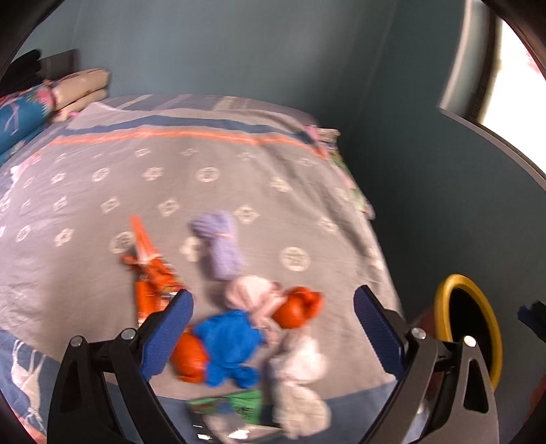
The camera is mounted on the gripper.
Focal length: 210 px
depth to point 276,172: 49.1 cm
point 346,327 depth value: 26.6 cm
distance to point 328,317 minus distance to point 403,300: -43.4 cm
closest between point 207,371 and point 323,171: point 207,371
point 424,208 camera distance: 68.2 cm
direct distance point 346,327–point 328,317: 3.1 cm
